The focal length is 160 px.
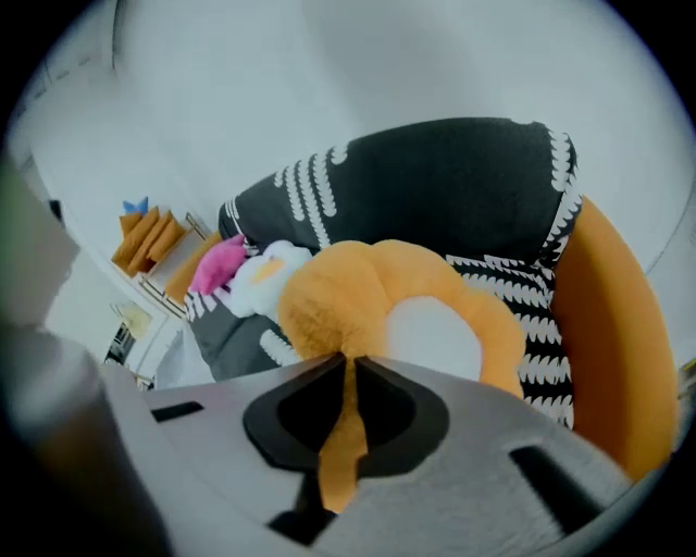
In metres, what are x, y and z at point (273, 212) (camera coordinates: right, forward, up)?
(-0.308, 0.599, 0.245)

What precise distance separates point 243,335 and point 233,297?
0.139 m

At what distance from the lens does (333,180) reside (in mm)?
401

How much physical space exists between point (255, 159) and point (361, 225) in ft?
1.805

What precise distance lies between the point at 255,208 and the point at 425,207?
70.0 cm

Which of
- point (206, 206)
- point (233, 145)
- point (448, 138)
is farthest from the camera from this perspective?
point (206, 206)

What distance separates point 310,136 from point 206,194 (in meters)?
1.106

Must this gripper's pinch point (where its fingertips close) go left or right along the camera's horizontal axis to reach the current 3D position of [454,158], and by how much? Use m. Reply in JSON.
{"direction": "right", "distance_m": 0.205}

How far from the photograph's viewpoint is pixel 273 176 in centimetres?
52.5

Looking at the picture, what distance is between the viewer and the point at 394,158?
0.993 ft

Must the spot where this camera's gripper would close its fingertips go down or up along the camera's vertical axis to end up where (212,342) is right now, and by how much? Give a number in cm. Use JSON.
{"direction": "down", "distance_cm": 17.8}

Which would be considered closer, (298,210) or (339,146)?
(339,146)

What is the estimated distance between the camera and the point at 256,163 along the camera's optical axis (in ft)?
1.808

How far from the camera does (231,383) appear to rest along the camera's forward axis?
0.054 meters

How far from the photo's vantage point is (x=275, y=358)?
324 mm

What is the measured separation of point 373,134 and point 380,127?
2.4cm

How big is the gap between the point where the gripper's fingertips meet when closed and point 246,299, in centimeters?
44.6

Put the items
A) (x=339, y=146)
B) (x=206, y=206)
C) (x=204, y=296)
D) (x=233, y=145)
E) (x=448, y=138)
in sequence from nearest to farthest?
(x=448, y=138), (x=339, y=146), (x=233, y=145), (x=204, y=296), (x=206, y=206)

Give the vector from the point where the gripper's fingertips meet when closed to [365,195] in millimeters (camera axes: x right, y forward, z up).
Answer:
(45, 274, 247)

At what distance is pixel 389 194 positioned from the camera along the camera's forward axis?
0.349 m

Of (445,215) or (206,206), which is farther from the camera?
(206,206)

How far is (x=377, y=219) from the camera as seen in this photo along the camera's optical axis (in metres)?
0.398

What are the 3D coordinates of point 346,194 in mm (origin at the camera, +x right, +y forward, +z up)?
(-11, 405, 209)

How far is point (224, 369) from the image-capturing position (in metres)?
0.349

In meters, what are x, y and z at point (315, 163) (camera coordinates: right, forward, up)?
(-0.097, 0.407, 0.311)

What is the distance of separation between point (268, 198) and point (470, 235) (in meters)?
0.677

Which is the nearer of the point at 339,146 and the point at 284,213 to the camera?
the point at 339,146
